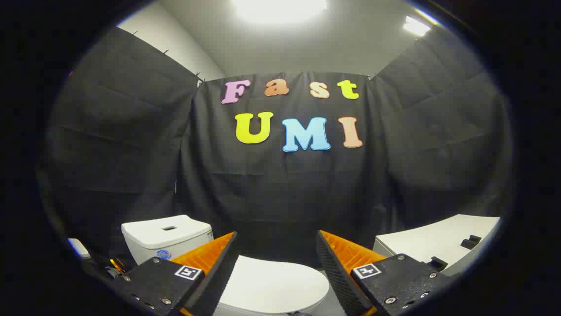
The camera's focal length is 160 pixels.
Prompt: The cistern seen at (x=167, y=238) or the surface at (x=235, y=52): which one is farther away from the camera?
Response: The surface at (x=235, y=52)

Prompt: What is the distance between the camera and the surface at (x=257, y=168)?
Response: Roughly 1176mm

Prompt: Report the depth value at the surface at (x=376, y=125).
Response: Roughly 1146mm

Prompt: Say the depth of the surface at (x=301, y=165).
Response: Roughly 1168mm

